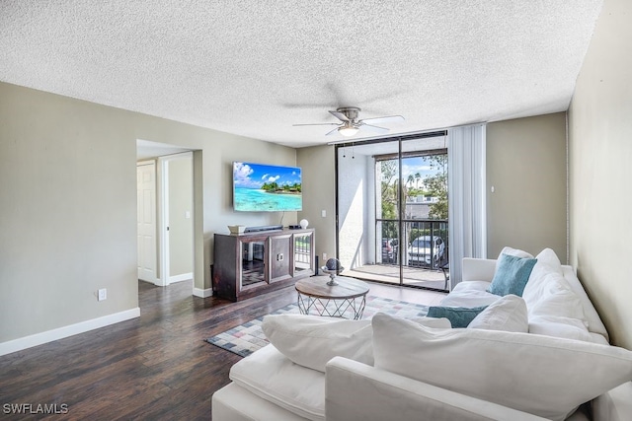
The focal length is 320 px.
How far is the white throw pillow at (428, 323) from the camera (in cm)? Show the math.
Endpoints: (407, 319), (450, 322)
Actual size: about 16.5 cm
Apparent size = sqrt((450 - 407)^2 + (322 - 319)^2) = 43 px
Depth = focal length * actual size / apparent size = 320 * 16.5 / 43 = 122.8 cm
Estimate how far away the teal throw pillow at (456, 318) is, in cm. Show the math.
Endpoints: (427, 309), (485, 308)
Actual size: about 26.0 cm
Apparent size = sqrt((485 - 427)^2 + (309 - 308)^2) = 58 px
Depth = focal length * actual size / apparent size = 320 * 26.0 / 58 = 143.4 cm
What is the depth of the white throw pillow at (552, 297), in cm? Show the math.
Endpoints: (525, 300), (580, 300)
Actual size: about 26.9 cm
Apparent size = 580 - 525 = 55 px
Depth = focal length * actual size / apparent size = 320 * 26.9 / 55 = 156.5 cm
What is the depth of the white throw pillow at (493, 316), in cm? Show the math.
Endpoints: (467, 326), (528, 331)
Actual size: about 24.0 cm
Apparent size = sqrt((528 - 467)^2 + (331 - 326)^2) = 61 px
Depth = focal length * actual size / apparent size = 320 * 24.0 / 61 = 125.9 cm
